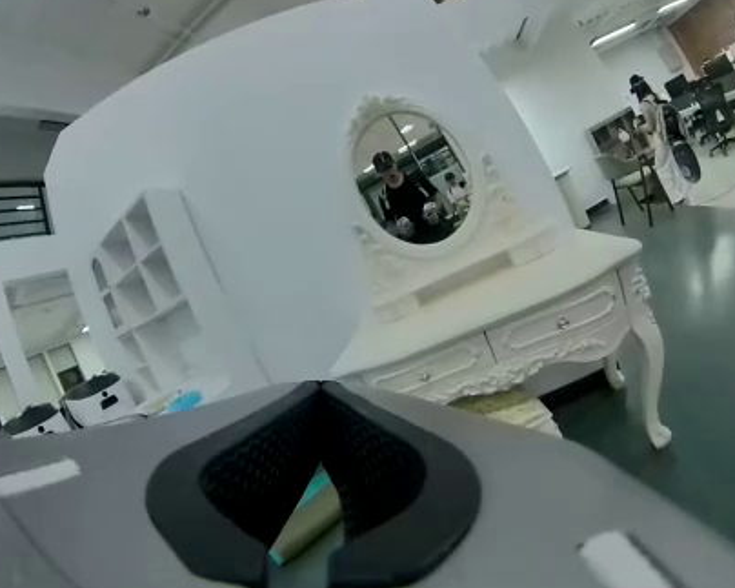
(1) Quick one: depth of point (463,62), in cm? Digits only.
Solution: 88.0
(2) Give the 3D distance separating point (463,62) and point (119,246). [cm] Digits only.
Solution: 223.5
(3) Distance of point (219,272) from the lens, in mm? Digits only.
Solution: 1349
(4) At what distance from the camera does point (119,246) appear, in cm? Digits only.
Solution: 137.6
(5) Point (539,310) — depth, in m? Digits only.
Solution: 0.712
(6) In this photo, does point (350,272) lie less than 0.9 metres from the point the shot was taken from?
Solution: No.
